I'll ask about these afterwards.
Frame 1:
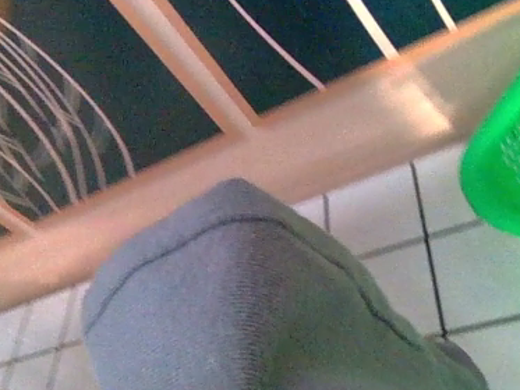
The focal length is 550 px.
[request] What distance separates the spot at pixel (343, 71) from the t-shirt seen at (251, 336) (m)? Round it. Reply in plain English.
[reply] Roughly 0.48 m.
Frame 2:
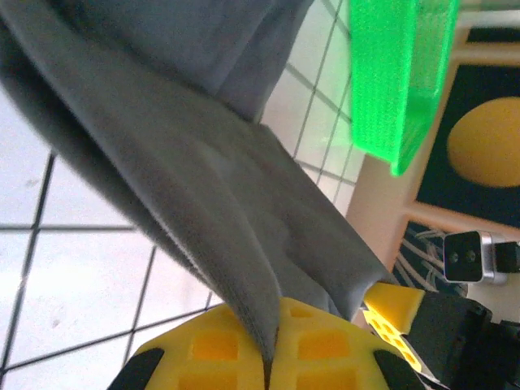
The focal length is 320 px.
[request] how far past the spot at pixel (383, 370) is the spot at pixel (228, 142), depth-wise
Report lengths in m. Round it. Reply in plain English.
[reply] The gap is 0.22 m.
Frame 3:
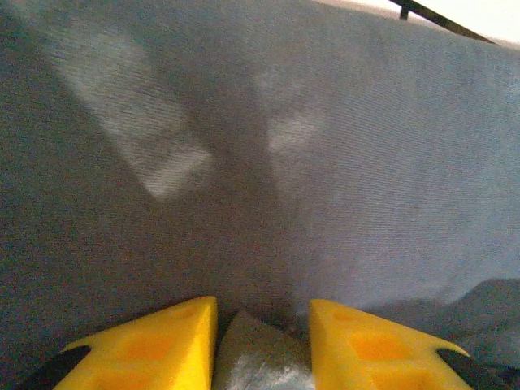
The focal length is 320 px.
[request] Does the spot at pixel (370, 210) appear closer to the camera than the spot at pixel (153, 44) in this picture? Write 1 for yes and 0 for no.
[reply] 0
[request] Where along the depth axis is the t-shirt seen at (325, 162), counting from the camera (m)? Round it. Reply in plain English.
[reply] Close to 0.11 m.
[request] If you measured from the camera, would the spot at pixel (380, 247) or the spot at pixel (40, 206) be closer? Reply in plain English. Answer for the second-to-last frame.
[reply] The spot at pixel (40, 206).
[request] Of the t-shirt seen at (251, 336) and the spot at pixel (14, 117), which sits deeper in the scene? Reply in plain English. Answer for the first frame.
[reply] Farther: the spot at pixel (14, 117)
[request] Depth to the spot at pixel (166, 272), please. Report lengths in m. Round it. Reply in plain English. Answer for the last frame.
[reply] Estimated at 0.09 m.
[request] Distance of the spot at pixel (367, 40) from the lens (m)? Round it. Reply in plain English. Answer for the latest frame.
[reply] It's 0.11 m away.
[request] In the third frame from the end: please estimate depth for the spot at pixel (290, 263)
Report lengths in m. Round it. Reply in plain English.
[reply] Maybe 0.09 m.
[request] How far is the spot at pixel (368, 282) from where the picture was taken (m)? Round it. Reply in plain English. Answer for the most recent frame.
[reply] It's about 0.12 m away.
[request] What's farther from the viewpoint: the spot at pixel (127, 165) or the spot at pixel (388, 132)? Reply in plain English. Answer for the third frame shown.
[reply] That's the spot at pixel (388, 132).
